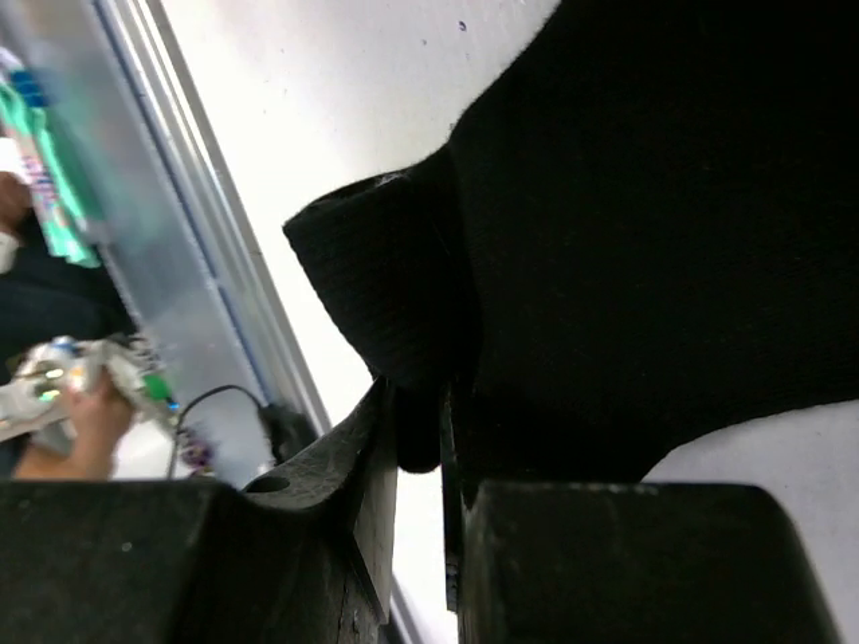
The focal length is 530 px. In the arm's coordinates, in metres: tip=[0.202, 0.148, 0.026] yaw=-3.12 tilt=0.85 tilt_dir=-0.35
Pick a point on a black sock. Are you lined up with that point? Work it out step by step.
Black sock: pixel (671, 201)
Spot straight below the gripper: (461, 361)
Offset right in the image ≈ 0.051 m
Offset up in the image ≈ 0.066 m
Image right, in the arm's axes = (cos(yaw), sin(yaw)) = (cos(-3.12), sin(-3.12)) = (-1.000, -0.022)
Image up, in the arm's axes = (-sin(yaw), cos(yaw)) = (0.022, -1.000)
Move = offset right × image right + offset up × image up = 0.051 × (-1.000, -0.022) + 0.066 × (0.022, -1.000) = (-0.050, -0.067) m
Goal = tip + move = (0.202, 0.148) + (-0.050, -0.067) = (0.152, 0.081) m
Length of the move = √((-0.050)² + (-0.067)²) = 0.084 m
Lined up (within 0.02 m)? 0.084 ≥ 0.02, so no
